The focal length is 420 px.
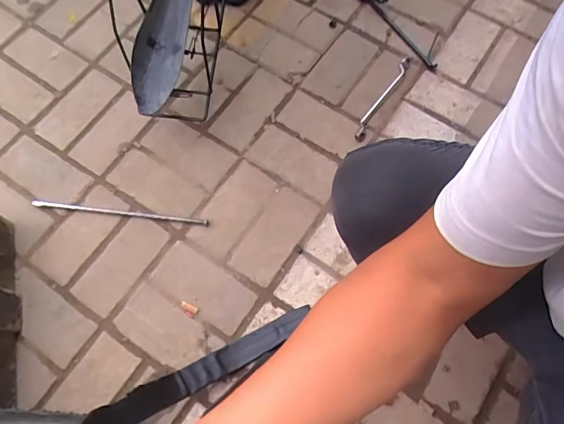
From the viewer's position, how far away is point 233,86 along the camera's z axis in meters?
0.873

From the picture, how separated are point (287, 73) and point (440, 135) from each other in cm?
33.7

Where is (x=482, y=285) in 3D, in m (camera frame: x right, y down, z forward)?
(0.148, 0.054, 0.307)

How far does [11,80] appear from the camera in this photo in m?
0.869

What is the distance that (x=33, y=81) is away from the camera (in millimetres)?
867

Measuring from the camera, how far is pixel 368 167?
40.8 centimetres

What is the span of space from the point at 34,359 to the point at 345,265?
1.815 ft

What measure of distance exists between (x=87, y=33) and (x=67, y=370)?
0.678 m

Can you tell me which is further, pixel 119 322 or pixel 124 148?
pixel 124 148

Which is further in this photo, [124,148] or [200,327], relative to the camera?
[124,148]

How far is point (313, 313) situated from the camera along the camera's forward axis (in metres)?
0.331

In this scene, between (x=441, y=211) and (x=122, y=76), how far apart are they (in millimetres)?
762

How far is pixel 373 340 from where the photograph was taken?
304 millimetres

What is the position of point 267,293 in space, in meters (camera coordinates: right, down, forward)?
(-0.026, 0.145, 0.739)

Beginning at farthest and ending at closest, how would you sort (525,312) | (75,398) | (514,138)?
(75,398) → (525,312) → (514,138)

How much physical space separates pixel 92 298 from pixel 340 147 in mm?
535

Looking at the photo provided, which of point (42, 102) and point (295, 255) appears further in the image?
point (42, 102)

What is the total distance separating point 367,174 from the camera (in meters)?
0.405

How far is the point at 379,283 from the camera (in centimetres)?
32.4

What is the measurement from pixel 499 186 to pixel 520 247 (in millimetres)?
45

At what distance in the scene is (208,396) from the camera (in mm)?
670

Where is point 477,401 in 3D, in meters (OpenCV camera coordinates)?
(0.315, 0.304, 0.670)

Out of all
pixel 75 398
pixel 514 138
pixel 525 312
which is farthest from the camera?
pixel 75 398
